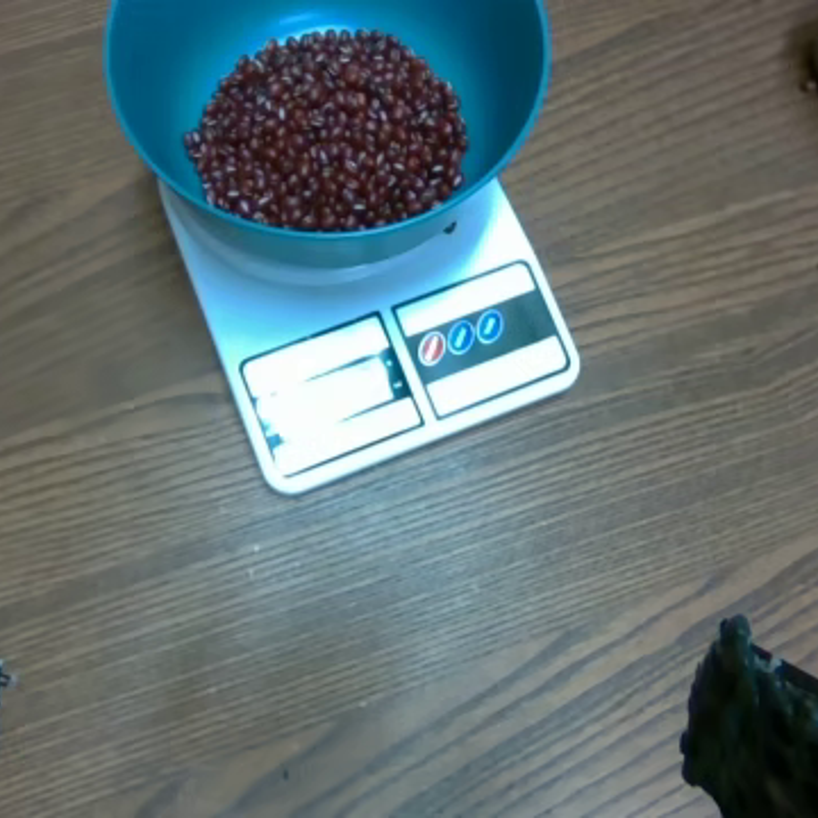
does the bowl @ column 178, row 42 fall within 0.6 meters of gripper tips
(yes/no)
=> yes
How deep is the scale @ column 385, row 353 relative to the fingertips, in the gripper's pointing direction, in meters? Tell me briefly.
=> Something like 0.237 meters.
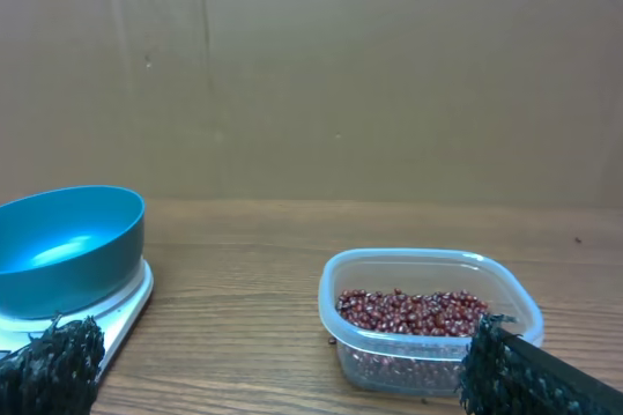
does the blue bowl @ column 13, row 247 fall within 0.2 meters of gripper tips
(yes/no)
=> no
